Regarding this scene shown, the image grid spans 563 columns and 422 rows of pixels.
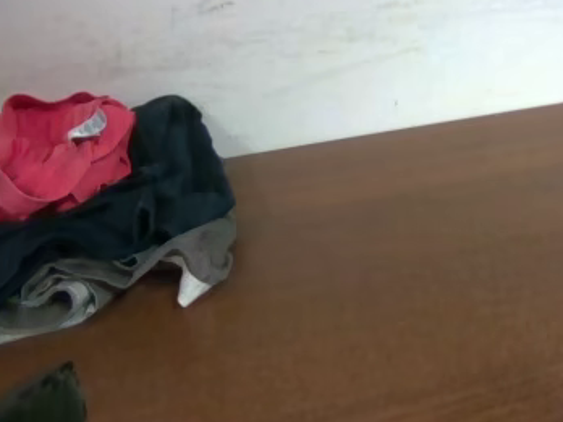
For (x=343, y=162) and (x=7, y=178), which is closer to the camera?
(x=7, y=178)

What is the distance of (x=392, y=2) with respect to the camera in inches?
21.71

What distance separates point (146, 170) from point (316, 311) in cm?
19.0

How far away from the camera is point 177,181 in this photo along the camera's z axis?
44.1 cm

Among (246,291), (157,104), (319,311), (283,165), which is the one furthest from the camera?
(283,165)

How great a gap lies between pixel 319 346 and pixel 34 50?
1.449 feet

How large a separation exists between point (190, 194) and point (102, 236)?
0.233ft

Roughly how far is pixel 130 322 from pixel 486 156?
37.3cm

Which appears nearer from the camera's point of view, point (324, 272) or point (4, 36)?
point (324, 272)

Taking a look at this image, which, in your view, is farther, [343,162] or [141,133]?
[343,162]

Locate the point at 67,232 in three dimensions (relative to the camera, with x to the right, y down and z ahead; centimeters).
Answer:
(-15.5, 1.5, 40.3)

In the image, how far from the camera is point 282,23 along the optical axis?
56.0 cm

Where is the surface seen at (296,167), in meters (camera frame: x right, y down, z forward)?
(0.018, -0.048, 0.579)

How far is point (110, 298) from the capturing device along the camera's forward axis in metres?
0.42

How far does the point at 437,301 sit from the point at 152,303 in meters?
0.21

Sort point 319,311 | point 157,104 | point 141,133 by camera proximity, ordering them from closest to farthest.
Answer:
point 319,311, point 141,133, point 157,104

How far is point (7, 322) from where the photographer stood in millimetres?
403

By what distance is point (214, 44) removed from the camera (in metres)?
0.57

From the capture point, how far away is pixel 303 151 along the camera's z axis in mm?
615

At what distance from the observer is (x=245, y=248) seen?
1.506ft

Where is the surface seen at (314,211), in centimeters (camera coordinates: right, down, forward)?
(3.2, 0.0, 49.3)

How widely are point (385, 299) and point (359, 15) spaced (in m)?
0.33

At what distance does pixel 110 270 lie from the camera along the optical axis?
1.318 ft
